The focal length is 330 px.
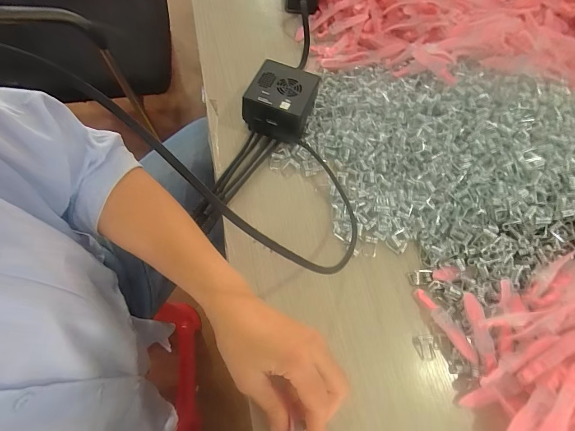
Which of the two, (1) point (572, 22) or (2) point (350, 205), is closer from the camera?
(2) point (350, 205)

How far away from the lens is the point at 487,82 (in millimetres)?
415

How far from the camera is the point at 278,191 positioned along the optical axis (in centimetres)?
38.1

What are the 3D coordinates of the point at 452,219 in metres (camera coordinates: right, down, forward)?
(0.185, 0.004, 0.365)

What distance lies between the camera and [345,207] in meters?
0.37

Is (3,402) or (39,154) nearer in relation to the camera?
(3,402)

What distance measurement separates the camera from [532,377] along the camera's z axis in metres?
0.27

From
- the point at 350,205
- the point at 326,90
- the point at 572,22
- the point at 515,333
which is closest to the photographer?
the point at 515,333

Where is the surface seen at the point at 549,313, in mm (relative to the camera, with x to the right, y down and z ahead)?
(234, 88, 287)

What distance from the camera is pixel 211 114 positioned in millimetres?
429

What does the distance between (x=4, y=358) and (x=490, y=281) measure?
398 mm

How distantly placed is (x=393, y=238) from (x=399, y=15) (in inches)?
13.99

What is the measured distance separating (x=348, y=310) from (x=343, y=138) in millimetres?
205

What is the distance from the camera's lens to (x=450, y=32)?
0.45 m

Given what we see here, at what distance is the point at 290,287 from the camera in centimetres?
32.4

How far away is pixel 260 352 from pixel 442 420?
183 millimetres

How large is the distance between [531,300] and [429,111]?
236 mm

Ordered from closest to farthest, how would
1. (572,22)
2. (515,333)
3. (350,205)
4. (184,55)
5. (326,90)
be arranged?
(515,333), (350,205), (326,90), (572,22), (184,55)

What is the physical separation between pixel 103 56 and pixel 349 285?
0.81 metres

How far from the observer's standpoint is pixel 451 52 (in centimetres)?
42.1

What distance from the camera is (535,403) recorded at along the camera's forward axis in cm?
26.6

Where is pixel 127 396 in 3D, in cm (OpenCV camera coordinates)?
(-16.6, 18.8, 33.8)

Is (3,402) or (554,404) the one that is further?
(554,404)
